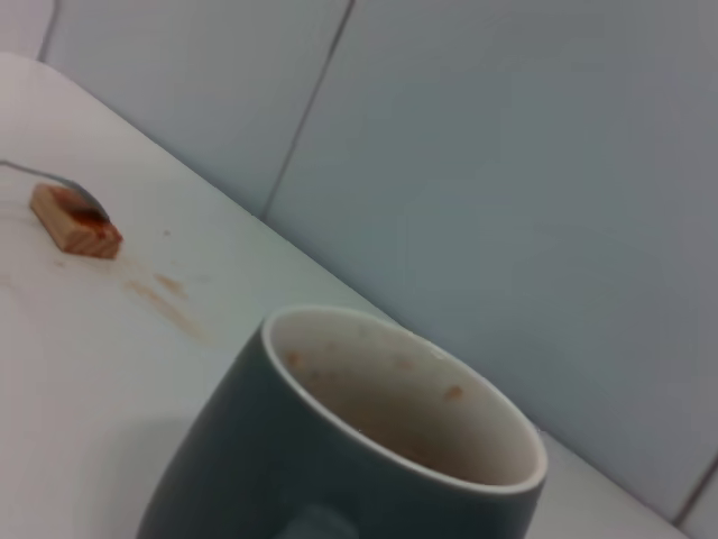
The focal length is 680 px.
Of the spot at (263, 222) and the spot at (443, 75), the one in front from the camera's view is the spot at (443, 75).
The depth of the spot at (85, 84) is 75.1 cm.
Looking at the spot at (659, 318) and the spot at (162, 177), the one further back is the spot at (162, 177).
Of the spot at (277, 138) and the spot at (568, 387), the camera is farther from the spot at (277, 138).
